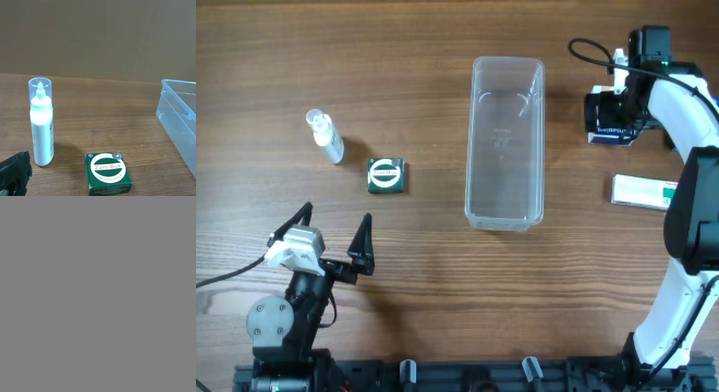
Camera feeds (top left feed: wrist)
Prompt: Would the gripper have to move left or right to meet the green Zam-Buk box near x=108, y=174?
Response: left

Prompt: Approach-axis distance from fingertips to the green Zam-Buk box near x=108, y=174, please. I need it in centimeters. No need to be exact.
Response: 12 cm

